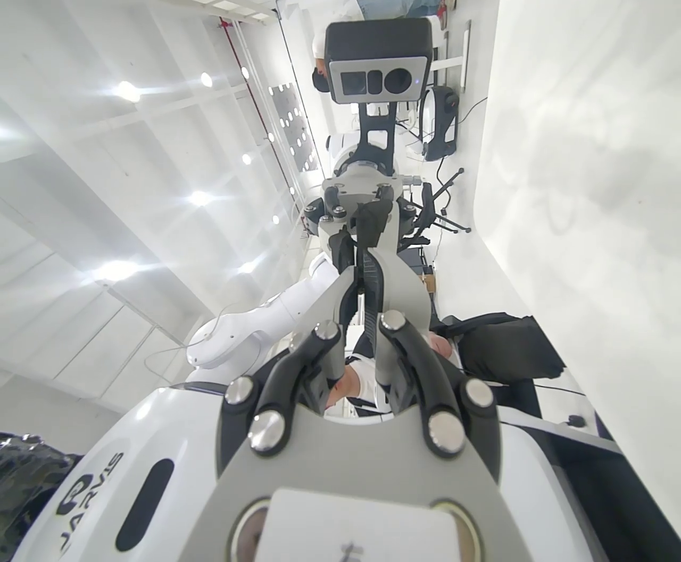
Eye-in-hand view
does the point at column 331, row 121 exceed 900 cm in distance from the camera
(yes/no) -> no
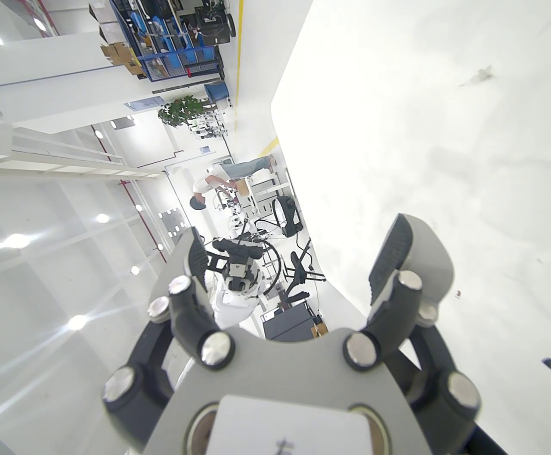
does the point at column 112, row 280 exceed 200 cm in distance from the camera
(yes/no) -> yes
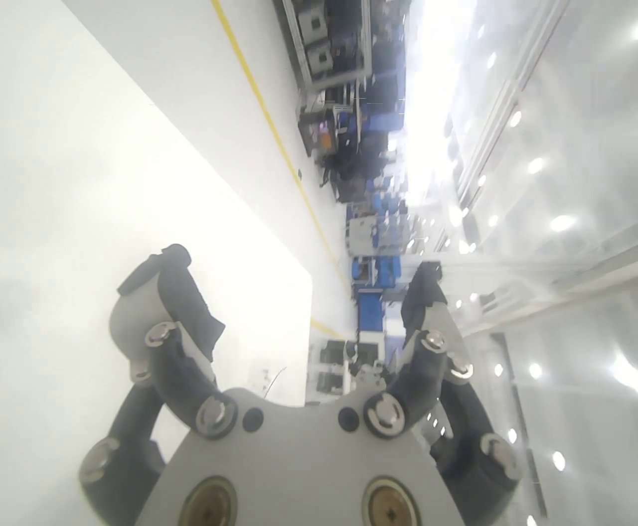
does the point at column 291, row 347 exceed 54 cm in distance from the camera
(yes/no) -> yes
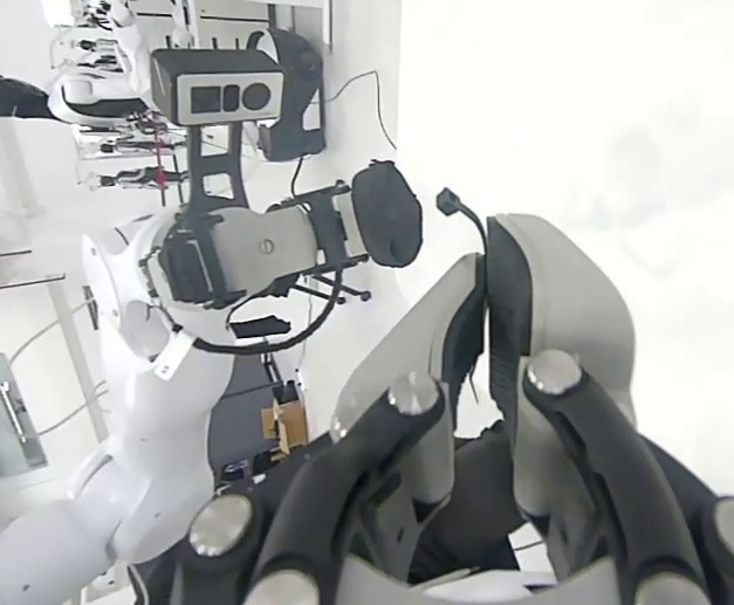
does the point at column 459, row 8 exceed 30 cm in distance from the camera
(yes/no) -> yes
